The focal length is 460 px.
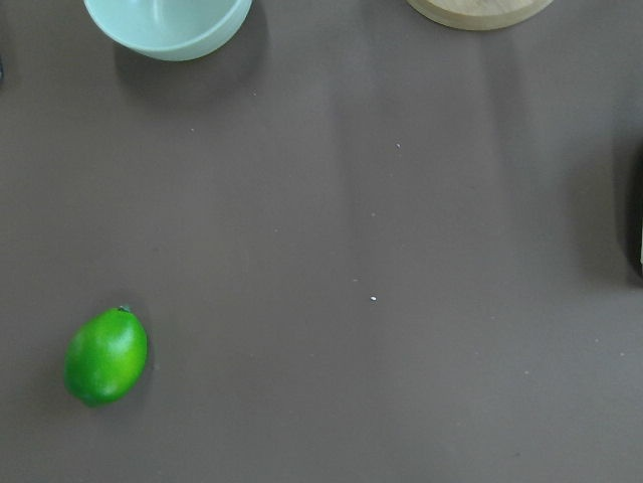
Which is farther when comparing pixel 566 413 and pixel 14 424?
pixel 14 424

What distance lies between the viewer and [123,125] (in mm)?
392

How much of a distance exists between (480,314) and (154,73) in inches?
12.90

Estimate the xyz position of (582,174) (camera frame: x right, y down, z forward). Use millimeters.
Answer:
(191, -48, 341)

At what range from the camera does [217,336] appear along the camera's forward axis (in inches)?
14.34

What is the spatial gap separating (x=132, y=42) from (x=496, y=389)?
371 mm

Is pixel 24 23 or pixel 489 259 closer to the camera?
pixel 489 259

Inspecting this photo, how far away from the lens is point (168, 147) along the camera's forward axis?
38.5 centimetres

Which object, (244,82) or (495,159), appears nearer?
(495,159)

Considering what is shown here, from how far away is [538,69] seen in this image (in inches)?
13.88

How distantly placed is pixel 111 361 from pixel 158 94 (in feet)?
0.715

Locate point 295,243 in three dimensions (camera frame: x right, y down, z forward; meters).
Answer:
(-0.021, 0.002, 0.363)

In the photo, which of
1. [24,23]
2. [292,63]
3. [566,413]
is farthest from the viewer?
[24,23]

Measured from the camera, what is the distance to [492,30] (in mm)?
361

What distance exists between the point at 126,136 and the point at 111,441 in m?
0.247

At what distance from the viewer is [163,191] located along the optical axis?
0.382 metres

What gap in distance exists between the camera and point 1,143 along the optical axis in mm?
405

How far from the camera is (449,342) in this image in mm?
342

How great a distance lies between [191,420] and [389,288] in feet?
0.604

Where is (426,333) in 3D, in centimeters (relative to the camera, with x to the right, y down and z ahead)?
(7.7, 6.9, 34.4)

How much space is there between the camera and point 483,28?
1.179ft

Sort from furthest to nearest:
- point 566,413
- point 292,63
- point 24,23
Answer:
point 24,23 > point 292,63 > point 566,413

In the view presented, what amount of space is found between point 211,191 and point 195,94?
8.4 centimetres
